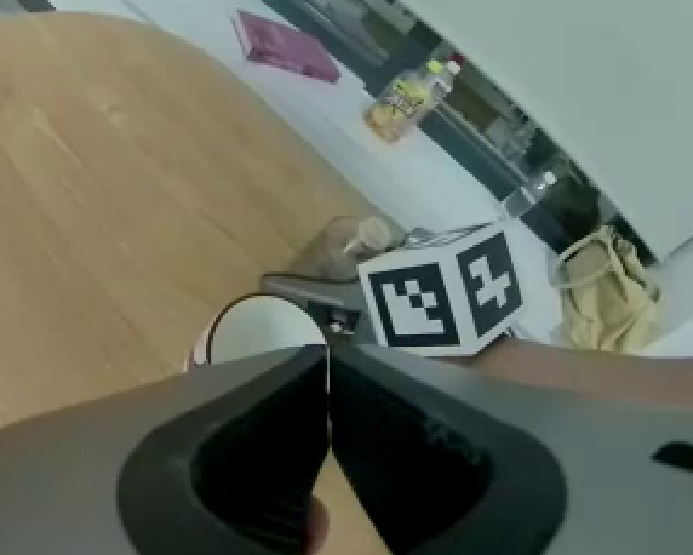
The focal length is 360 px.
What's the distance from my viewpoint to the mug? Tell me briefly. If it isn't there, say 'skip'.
The mug appears at a camera distance of 223 millimeters.
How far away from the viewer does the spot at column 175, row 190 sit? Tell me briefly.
The camera is separated from the spot at column 175, row 190 by 323 millimeters.
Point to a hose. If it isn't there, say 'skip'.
skip
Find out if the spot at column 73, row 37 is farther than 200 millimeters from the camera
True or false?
true
